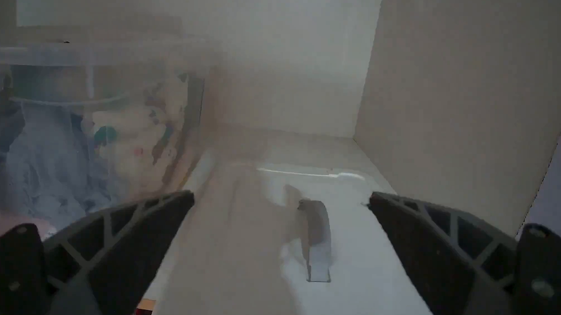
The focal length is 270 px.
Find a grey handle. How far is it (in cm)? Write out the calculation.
Pixel: (318, 221)
Opposite edges: (311, 200), (322, 281)
Size in the image = √((322 - 311)² + (281 - 200)²) = 82 px
Actual size ≈ 9.5 cm
Depth = focal length · actual size / size in the image = 270 · 9.5 / 82 = 31.3 cm
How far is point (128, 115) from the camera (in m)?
0.207
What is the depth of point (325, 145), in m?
0.673
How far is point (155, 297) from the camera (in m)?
0.232
